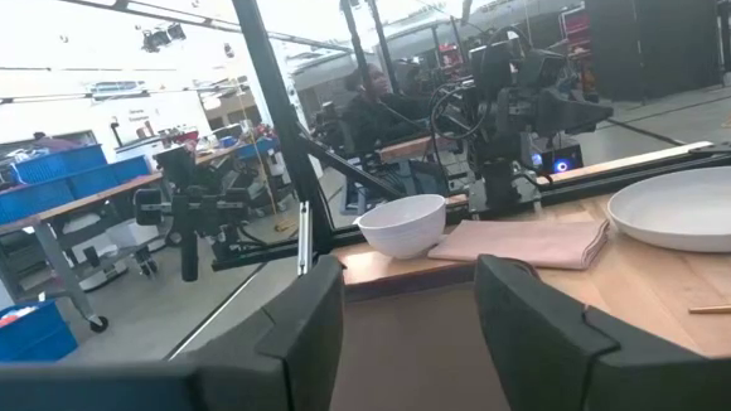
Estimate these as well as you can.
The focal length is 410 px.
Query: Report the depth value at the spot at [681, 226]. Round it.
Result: It's about 0.5 m away.
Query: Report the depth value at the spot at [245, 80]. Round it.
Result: It's about 5.0 m away.
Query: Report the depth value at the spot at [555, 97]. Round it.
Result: It's about 0.5 m away.
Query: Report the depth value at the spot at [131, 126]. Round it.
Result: It's about 4.4 m away.
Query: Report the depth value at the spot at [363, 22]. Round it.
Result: It's about 3.8 m away.
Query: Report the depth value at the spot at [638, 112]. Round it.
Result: It's about 4.4 m away.
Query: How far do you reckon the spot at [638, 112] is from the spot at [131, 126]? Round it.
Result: Roughly 5.5 m.
